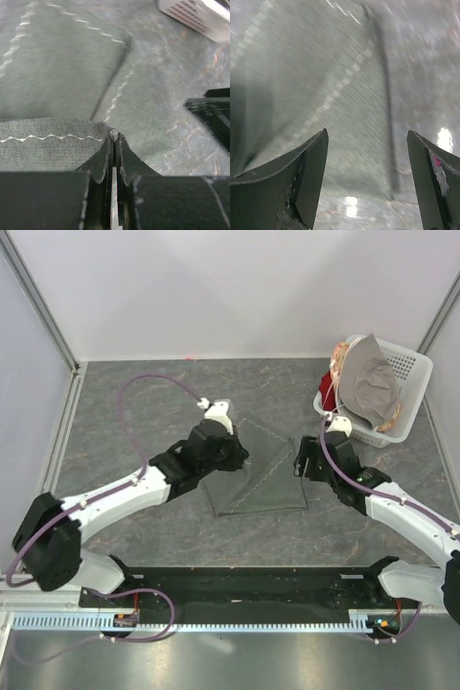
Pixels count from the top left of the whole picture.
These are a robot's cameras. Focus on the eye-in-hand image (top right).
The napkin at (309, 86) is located 16.0 cm from the end effector's fingertips.
